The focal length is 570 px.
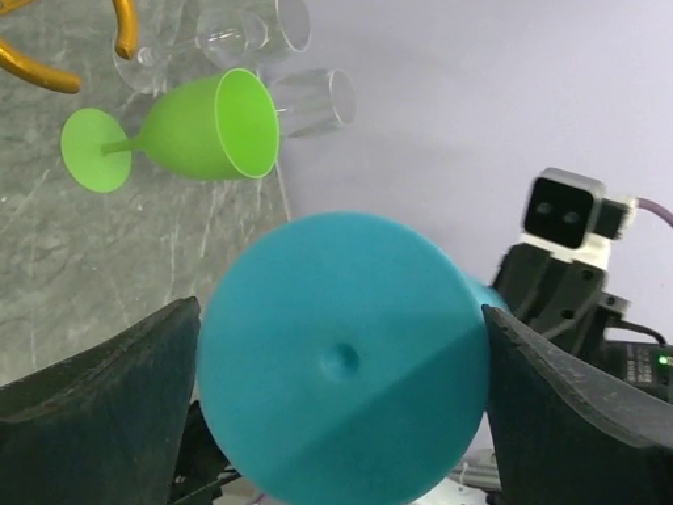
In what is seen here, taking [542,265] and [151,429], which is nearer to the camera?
[151,429]

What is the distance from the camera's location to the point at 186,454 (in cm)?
58.1

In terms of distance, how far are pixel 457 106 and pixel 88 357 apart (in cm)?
66.4

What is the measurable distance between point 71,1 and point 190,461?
0.443 m

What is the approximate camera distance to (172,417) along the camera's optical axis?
128 millimetres

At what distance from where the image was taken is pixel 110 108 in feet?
1.751

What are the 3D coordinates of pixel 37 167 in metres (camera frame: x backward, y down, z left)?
(-0.465, -0.069, 0.240)

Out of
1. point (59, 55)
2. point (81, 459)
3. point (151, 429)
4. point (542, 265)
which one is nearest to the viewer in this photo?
point (81, 459)

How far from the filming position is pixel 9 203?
0.443 m

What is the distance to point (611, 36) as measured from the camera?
0.611 meters

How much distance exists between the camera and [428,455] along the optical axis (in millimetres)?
132

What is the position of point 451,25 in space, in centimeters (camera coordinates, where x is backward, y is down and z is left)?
(-67.9, -27.6, -14.1)

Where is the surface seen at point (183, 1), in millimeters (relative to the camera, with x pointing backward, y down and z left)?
(-629, -277, 169)

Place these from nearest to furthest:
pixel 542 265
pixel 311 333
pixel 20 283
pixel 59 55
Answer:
pixel 311 333
pixel 542 265
pixel 20 283
pixel 59 55

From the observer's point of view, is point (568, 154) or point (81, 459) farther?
point (568, 154)

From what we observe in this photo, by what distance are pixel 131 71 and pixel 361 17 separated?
1.016ft

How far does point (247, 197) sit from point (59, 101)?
0.875 ft

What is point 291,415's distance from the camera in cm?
13.6

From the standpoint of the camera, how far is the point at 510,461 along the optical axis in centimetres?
11.5

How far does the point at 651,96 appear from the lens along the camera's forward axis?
0.614 metres

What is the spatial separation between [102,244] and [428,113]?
0.424 metres

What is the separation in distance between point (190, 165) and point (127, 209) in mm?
142

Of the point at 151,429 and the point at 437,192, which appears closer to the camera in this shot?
the point at 151,429
